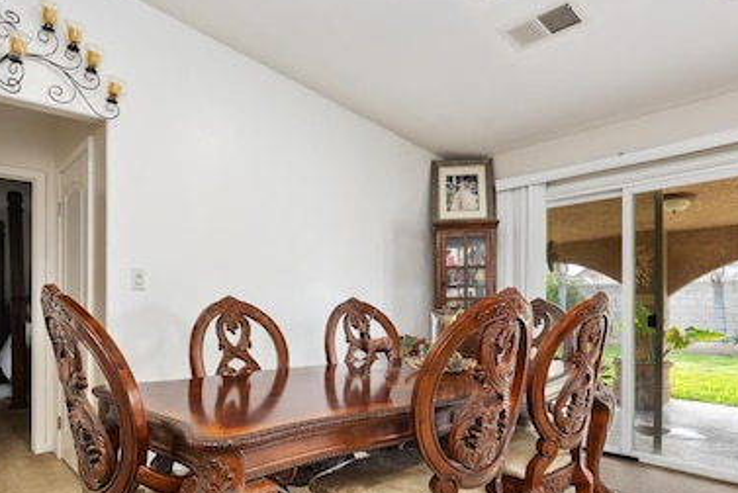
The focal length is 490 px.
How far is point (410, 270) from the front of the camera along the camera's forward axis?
4.06 metres

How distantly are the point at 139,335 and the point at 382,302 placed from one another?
5.98 feet

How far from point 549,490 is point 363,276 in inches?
82.8

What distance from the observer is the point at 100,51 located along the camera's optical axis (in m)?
2.60

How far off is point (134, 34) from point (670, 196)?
3437mm

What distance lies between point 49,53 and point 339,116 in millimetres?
1814

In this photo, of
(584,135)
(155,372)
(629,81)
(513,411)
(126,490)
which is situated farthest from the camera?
(584,135)

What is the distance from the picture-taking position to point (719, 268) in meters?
3.23

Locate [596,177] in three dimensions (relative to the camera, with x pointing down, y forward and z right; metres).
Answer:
(-0.47, 3.69, 1.63)

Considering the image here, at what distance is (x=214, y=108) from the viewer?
118 inches

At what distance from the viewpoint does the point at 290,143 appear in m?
3.35

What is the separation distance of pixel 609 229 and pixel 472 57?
5.51ft

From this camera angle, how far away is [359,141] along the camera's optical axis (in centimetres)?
379

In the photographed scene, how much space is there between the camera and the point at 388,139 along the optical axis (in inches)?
158

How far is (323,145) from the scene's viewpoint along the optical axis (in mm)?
3547

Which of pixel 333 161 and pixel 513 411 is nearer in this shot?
pixel 513 411

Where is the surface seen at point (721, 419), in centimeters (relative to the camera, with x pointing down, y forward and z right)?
(125, 340, 249)

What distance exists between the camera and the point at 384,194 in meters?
3.91

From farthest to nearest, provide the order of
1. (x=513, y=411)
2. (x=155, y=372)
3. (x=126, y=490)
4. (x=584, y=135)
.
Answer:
(x=584, y=135) > (x=155, y=372) > (x=513, y=411) > (x=126, y=490)

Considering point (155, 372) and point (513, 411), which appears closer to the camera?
point (513, 411)

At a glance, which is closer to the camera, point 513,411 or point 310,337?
point 513,411

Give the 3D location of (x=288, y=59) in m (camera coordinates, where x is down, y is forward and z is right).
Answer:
(-1.12, 3.19, -0.51)

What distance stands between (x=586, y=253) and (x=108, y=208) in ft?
10.7
